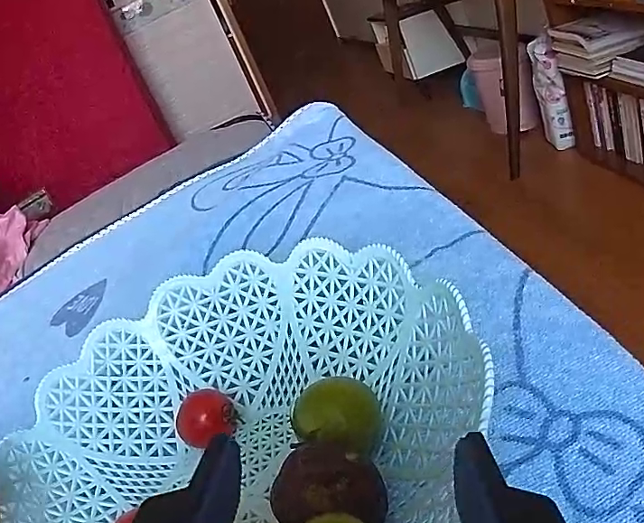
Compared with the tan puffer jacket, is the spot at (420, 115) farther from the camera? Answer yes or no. Not in the image
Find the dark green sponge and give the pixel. No dark green sponge in this image
